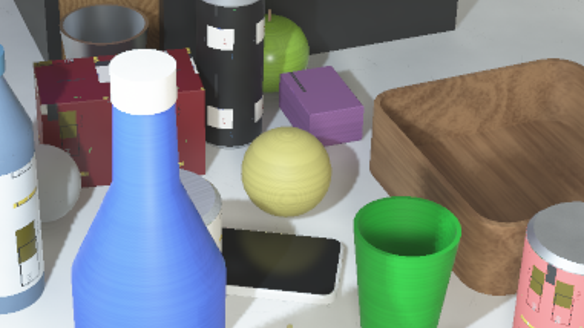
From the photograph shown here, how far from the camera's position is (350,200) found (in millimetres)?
1089

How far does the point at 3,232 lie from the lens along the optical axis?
36.55 inches

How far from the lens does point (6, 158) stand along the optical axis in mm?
901

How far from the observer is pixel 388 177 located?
1090 mm

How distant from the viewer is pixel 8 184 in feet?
2.989

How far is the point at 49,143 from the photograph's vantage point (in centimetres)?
106.2

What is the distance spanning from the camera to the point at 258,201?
1.042 metres

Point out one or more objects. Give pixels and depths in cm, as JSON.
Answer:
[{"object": "box", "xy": [321, 104], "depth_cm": 114.1}, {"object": "bin", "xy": [529, 160], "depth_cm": 113.7}, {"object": "cup", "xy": [403, 282], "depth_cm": 89.3}]

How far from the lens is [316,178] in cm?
103.3
